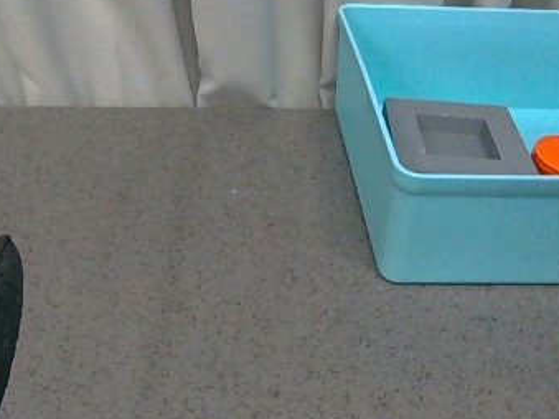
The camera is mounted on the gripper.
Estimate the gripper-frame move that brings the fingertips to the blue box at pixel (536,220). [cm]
right 18.2 centimetres, down 18.4 centimetres, forward 24.3 centimetres
